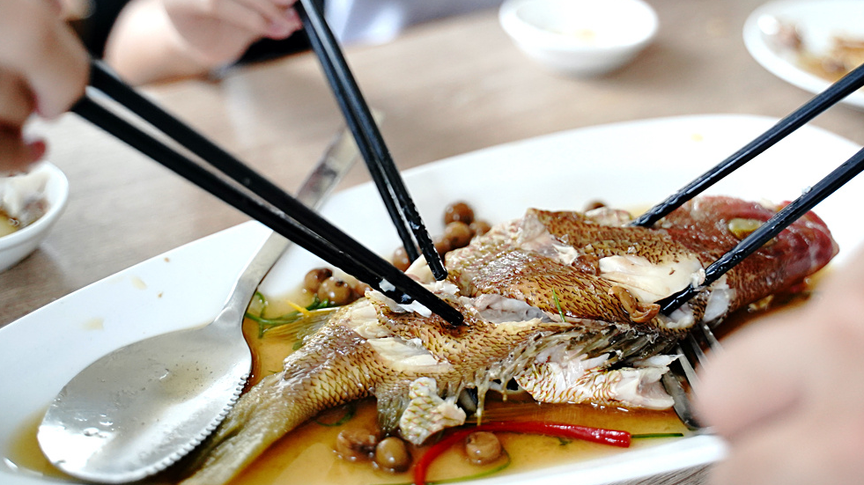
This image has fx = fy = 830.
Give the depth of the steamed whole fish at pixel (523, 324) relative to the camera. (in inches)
It's 11.8 inches away.
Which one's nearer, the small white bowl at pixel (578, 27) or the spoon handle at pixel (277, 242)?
The spoon handle, I think.
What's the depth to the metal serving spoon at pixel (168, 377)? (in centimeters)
28.6 centimeters.
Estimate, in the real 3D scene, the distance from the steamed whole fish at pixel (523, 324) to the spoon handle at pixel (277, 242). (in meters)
Approximately 0.111 meters.
